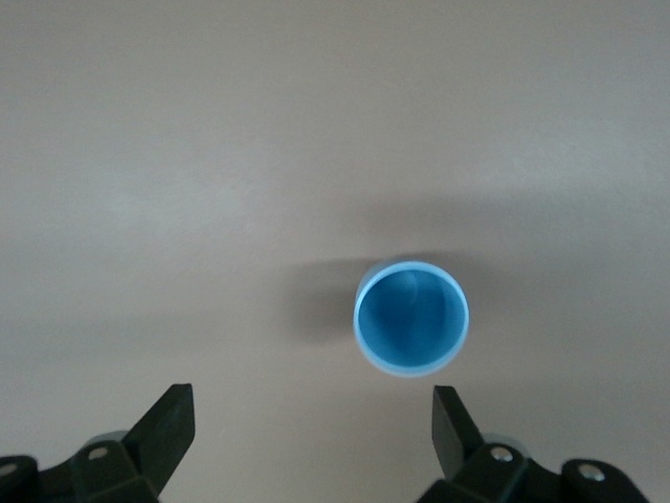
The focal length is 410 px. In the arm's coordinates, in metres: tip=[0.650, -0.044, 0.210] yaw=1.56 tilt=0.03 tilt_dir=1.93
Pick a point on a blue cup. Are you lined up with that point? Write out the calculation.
Blue cup: pixel (410, 311)
Spot straight below the gripper: (322, 306)
Offset right in the image ≈ 0.081 m
Offset up in the image ≈ -0.006 m
Image right, in the arm's axes = (cos(yaw), sin(yaw)) = (cos(1.56), sin(1.56)) = (0.011, 1.000)
Image up, in the arm's axes = (-sin(yaw), cos(yaw)) = (-1.000, 0.011)
Move = offset right * image right + offset up * image up = 0.081 * (0.011, 1.000) + (-0.006) * (-1.000, 0.011) = (0.007, 0.081) m
Goal = tip + move = (0.650, -0.044) + (0.007, 0.081) = (0.657, 0.037) m
Distance to move = sqrt(0.007^2 + 0.081^2) = 0.081 m
Lined up (within 0.02 m)? 0.081 >= 0.02, so no
